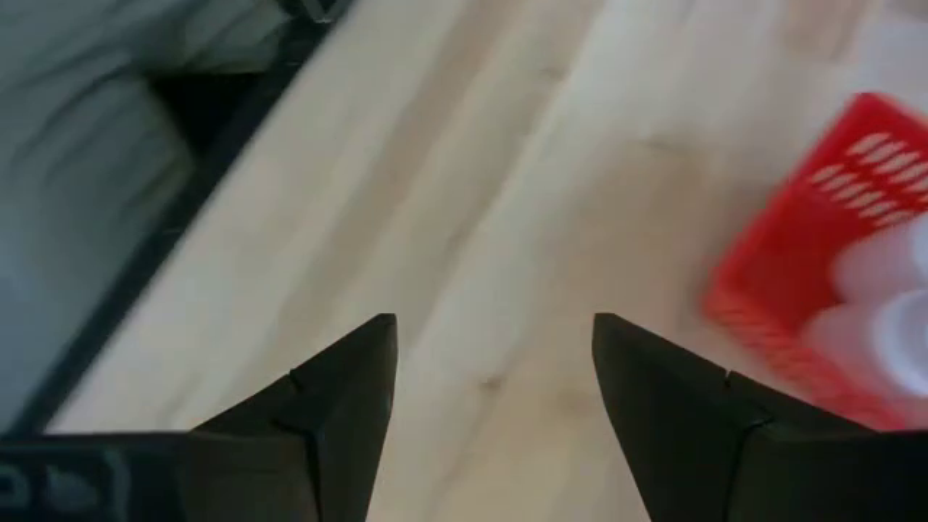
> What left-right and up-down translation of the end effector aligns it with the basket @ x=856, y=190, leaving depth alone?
right 17.2 centimeters, up 0.9 centimeters
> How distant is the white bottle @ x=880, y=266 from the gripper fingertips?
18.4 centimeters
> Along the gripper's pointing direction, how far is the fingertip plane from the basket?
11.8 centimeters
